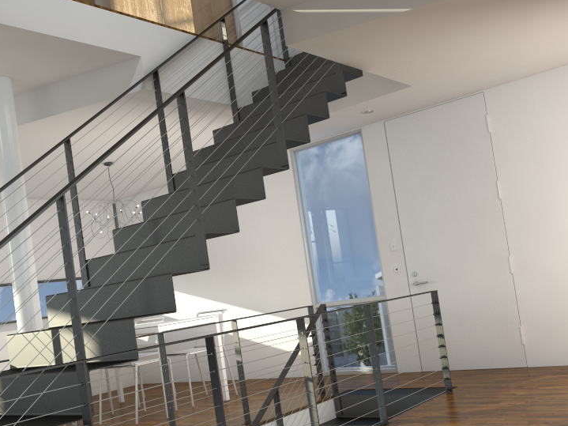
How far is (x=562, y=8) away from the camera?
4.10 metres

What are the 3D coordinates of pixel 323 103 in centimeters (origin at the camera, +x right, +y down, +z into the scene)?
(23, -65, 425)

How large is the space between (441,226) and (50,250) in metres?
4.14

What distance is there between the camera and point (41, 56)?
410 cm

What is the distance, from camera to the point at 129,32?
4312mm

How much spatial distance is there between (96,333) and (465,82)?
3.62m

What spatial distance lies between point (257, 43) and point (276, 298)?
257 centimetres

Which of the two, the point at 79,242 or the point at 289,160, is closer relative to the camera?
the point at 79,242

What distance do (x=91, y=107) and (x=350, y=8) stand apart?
1787 millimetres

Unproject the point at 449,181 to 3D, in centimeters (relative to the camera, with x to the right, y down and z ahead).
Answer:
(136, -25, 586)

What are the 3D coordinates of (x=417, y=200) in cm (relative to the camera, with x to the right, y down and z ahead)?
(113, -10, 603)

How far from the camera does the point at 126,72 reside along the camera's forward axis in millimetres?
4386

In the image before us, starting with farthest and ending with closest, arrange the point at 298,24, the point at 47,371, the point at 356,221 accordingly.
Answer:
the point at 356,221 > the point at 298,24 > the point at 47,371

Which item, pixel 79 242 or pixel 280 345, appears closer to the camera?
pixel 79 242

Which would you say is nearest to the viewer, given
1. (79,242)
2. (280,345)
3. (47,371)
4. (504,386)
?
(47,371)

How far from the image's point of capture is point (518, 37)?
450 centimetres

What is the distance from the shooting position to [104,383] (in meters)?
7.68

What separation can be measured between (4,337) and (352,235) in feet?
10.4

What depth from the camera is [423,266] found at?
5984mm

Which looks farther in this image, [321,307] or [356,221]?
[356,221]

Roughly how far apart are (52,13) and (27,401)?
217 cm

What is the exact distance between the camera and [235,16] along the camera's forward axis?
5347 millimetres

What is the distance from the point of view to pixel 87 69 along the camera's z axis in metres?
4.42
